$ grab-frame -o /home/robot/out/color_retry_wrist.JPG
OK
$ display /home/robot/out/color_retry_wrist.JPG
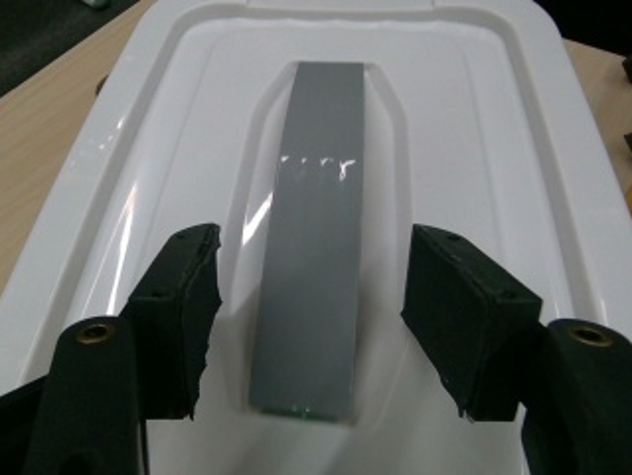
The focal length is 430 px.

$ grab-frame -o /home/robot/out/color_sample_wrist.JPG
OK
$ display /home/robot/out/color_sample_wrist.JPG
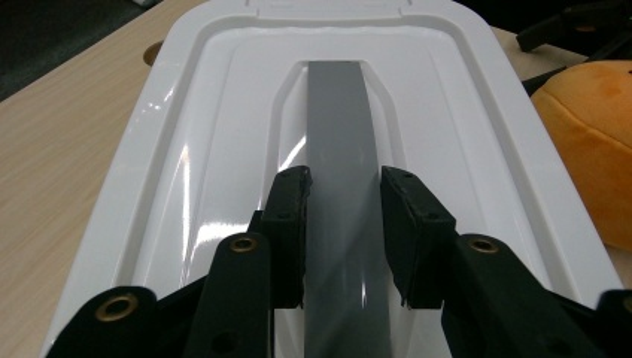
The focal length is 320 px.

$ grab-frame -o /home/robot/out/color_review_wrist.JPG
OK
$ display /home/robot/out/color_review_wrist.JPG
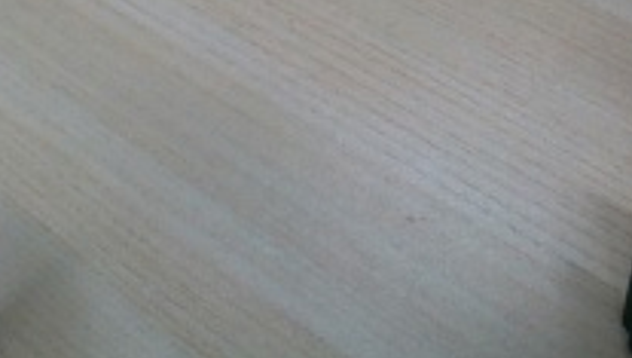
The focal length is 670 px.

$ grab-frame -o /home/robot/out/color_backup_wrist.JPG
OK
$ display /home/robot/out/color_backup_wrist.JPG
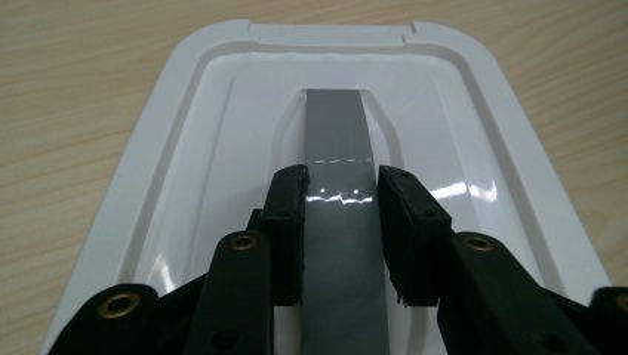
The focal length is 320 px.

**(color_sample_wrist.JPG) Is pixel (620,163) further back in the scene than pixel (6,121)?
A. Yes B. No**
B

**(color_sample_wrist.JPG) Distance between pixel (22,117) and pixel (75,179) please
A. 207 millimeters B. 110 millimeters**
B

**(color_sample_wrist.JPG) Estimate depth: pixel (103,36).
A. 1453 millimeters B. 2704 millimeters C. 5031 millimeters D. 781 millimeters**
A

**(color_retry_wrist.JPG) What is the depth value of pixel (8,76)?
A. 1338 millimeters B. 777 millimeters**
A

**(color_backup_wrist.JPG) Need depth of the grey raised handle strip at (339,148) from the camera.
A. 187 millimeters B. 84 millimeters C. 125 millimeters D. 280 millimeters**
C

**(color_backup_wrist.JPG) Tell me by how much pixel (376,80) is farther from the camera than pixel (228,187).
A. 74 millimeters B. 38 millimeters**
B

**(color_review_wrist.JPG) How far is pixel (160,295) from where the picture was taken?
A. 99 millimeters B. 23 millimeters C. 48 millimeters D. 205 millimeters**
A

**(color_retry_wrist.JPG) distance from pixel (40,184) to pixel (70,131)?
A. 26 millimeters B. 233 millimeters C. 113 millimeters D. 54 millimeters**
D

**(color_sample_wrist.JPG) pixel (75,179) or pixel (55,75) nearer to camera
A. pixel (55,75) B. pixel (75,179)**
B

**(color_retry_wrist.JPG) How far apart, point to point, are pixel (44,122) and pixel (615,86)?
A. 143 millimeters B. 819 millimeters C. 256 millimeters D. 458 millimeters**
D

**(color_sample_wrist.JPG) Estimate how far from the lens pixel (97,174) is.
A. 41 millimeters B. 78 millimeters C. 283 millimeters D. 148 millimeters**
C

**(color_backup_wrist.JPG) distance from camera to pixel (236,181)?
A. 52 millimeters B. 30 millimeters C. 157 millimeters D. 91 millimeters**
C

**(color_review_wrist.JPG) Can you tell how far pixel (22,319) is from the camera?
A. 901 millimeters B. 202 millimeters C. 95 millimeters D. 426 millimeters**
C

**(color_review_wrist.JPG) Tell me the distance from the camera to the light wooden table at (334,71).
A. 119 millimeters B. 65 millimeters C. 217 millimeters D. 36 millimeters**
A

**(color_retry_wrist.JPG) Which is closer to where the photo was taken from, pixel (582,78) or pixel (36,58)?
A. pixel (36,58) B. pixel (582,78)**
B

